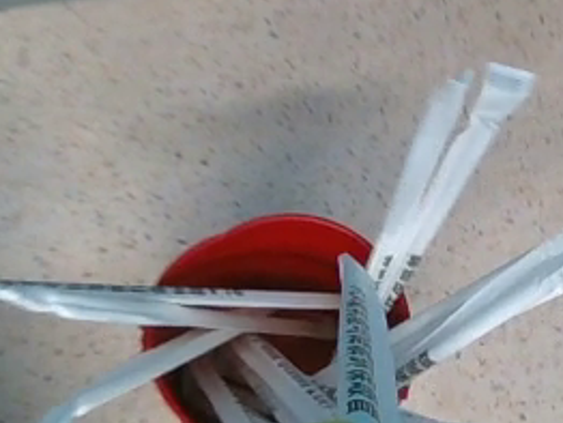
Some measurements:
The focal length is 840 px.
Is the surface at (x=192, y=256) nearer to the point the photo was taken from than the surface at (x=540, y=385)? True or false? true
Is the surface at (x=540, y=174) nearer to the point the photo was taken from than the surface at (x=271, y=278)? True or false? false
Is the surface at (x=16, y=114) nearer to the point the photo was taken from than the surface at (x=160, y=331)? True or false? false
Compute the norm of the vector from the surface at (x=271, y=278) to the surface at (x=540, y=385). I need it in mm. 166 mm
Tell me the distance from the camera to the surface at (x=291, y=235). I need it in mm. 333 mm
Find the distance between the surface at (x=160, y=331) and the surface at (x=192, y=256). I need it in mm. 30 mm
